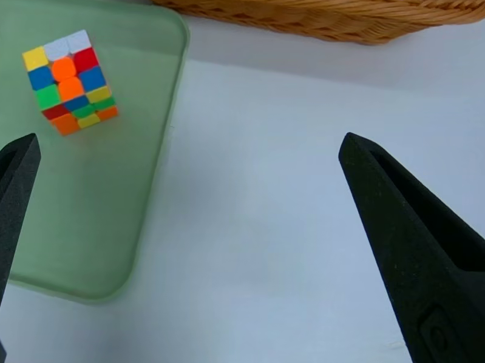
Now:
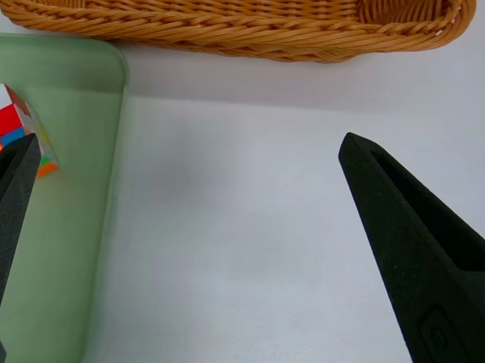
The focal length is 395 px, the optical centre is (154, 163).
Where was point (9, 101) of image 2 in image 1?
[89, 44]
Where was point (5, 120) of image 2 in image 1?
[84, 60]
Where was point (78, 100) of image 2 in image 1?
[140, 59]
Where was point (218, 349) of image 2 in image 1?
[250, 283]
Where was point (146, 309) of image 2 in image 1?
[187, 242]
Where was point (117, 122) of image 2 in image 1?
[174, 80]
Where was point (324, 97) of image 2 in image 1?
[362, 75]
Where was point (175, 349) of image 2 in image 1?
[210, 279]
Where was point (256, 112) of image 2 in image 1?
[299, 82]
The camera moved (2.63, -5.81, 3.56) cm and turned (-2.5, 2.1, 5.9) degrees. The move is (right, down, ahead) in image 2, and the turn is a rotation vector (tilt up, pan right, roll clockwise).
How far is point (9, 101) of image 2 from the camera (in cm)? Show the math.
In image 1: (89, 44)
Lens distortion: small
Without the rotation = (89, 44) rotated by (2.5, -2.1, -5.9) degrees = (60, 32)
Shift in y = 32 - 101 = -69 px
Pixels from centre = 32 - 163 = -131 px
Depth = (focal length * move down - pixels from centre * move ahead) / shift = (395 * (-5.81) - (-131) * 3.56) / (-69) = (-2294.95 - (-466.36)) / (-69) = -1828.59 / (-69) = 26.5 cm
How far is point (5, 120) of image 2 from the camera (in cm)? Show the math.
In image 1: (84, 60)
Lens distortion: small
Without the rotation = (84, 60) rotated by (2.5, -2.1, -5.9) degrees = (57, 49)
Shift in y = 49 - 120 = -71 px
Pixels from centre = 49 - 163 = -114 px
Depth = (focal length * move down - pixels from centre * move ahead) / shift = (395 * (-5.81) - (-114) * 3.56) / (-71) = (-2294.95 - (-405.84)) / (-71) = -1889.11 / (-71) = 26.6 cm
